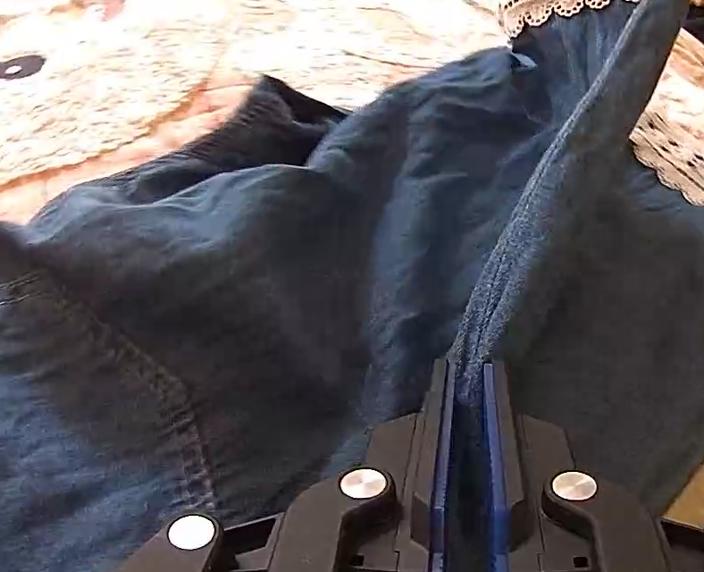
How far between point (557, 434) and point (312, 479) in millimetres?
62

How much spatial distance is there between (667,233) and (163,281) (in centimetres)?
22.1

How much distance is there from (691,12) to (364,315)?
1.282 meters

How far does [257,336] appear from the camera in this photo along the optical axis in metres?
0.138

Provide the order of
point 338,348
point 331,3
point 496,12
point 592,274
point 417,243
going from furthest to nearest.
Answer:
point 496,12 > point 331,3 > point 592,274 > point 417,243 > point 338,348

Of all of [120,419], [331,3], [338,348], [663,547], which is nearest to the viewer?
[663,547]

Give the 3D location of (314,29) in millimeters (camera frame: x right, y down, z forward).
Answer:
(-28, -153, 308)

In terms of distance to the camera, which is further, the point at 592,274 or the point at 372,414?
the point at 592,274

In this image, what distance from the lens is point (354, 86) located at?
0.275 meters

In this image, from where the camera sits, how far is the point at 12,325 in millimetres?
128

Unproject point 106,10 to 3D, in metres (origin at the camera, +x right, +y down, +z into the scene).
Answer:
(-0.155, -0.156, 0.276)

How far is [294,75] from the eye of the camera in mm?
268

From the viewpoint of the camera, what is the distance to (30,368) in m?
0.124

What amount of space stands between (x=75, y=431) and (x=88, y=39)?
22.5 cm

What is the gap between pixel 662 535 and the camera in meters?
0.061

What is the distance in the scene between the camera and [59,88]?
223mm

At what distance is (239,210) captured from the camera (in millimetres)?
147

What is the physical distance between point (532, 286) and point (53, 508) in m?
0.130

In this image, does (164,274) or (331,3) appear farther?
(331,3)

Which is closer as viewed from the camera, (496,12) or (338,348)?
(338,348)

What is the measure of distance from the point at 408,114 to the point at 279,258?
95 mm

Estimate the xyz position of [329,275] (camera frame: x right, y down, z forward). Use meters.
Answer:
(-0.007, -0.003, 0.159)

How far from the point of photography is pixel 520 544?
69mm
